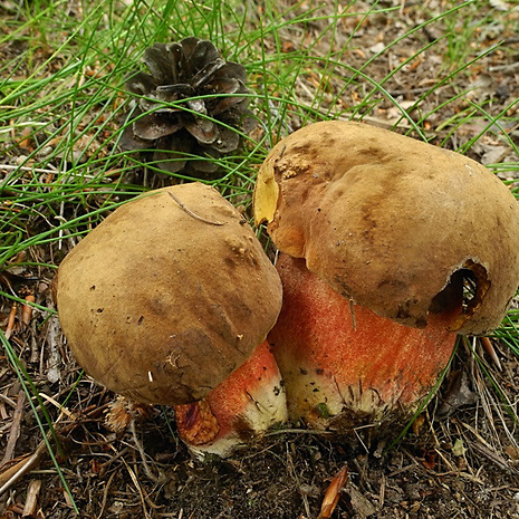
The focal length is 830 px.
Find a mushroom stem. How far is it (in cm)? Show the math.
Location: (353, 354)
Edge pixels: (272, 329), (440, 381)
Size in pixels = √((440 - 272)² + (381 - 329)²) = 176 px
Physical size ≈ 6.5 cm
Distance from the camera = focal length × physical size / size in pixels = 830 × 6.5 / 176 = 30.7 cm
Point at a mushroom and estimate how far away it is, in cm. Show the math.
Location: (382, 263)
Edge pixels: (353, 420), (404, 136)
Size in pixels = √((404 - 353)² + (420 - 136)²) = 289 px
Physical size ≈ 9.7 cm
Distance from the camera = focal length × physical size / size in pixels = 830 × 9.7 / 289 = 27.9 cm
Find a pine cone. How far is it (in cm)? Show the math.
Location: (188, 107)
Edge pixels: (179, 171), (196, 38)
Size in pixels = √((196 - 179)² + (171 - 38)²) = 134 px
Physical size ≈ 6.1 cm
Distance from the camera = focal length × physical size / size in pixels = 830 × 6.1 / 134 = 37.8 cm
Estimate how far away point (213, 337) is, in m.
0.26
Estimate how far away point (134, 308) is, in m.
0.25
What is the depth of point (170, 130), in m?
0.37
